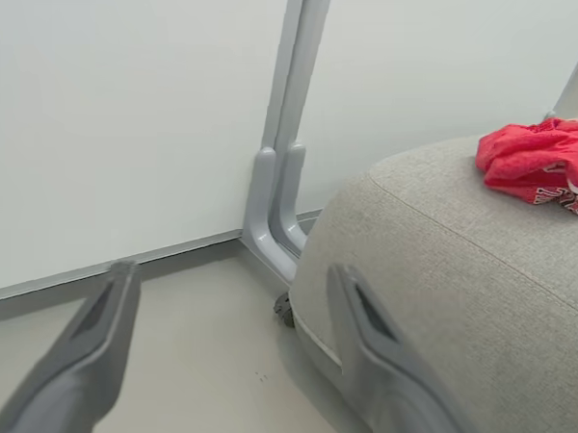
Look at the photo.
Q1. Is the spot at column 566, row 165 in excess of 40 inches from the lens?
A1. no

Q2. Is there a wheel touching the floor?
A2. Yes, a small dark wheel is on the floor beneath the upholstered seat.

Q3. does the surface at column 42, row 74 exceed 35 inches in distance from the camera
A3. no

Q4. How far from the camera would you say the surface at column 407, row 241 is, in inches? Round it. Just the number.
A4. 20

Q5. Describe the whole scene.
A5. A grey upholstered seat with a crumpled red cloth on top stands on a pale floor. Behind it are white panels with grey supports between them. Two grey gripper fingers reach in from the bottom of the view.

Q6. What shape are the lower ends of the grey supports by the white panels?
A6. Curved, like an L.

